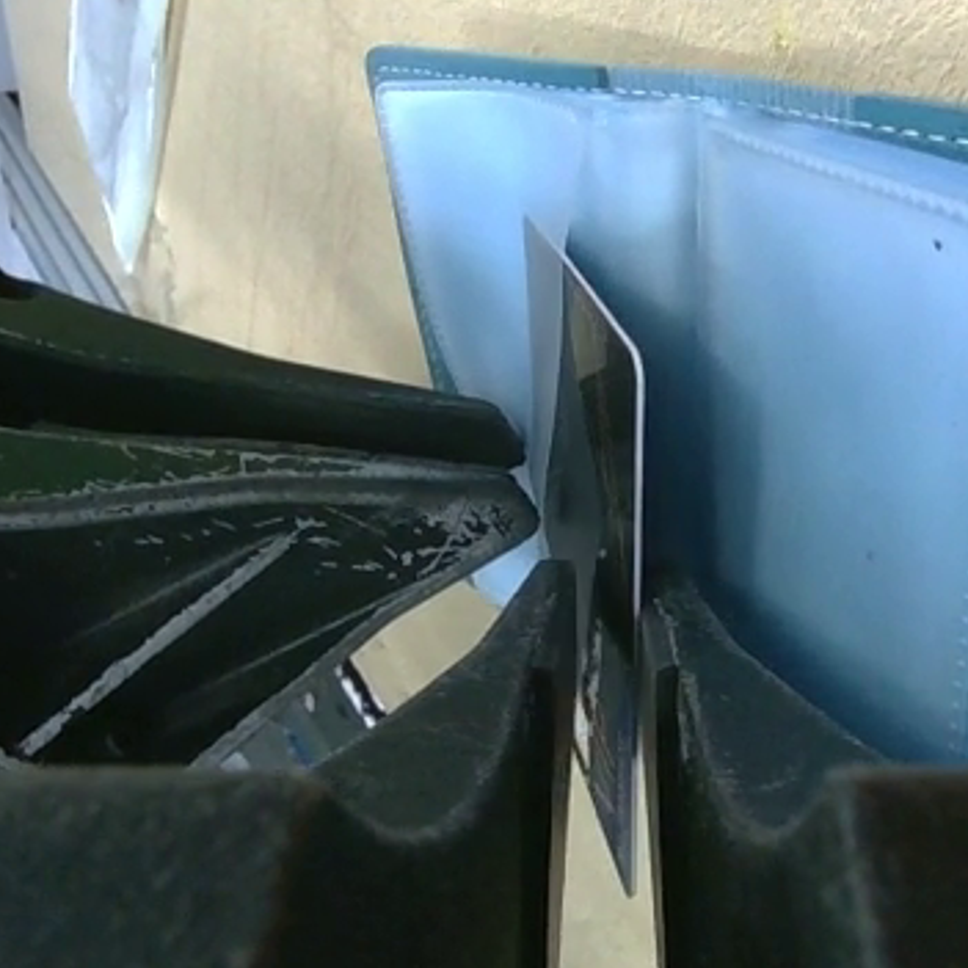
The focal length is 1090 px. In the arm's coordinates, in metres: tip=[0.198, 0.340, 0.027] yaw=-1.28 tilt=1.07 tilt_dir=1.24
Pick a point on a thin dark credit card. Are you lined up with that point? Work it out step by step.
Thin dark credit card: at (591, 401)
Where the gripper would land, going straight down: (690, 553)
Gap right in the picture ≈ 0.001 m
Gap up in the picture ≈ 0.027 m
Picture right, in the arm's axes = (cos(yaw), sin(yaw)) = (cos(-1.28), sin(-1.28)) = (0.287, -0.958)
Picture up, in the arm's axes = (-sin(yaw), cos(yaw)) = (0.958, 0.287)
Move = gap right · picture right + gap up · picture up = 0.001 · (0.287, -0.958) + 0.027 · (0.958, 0.287) = (0.026, 0.007) m
New position = tip + move = (0.198, 0.340) + (0.026, 0.007) = (0.224, 0.347) m
Length of the move = √(0.026² + 0.007²) = 0.027 m
Lined up (within 0.02 m)? 0.027 ≥ 0.02, so no
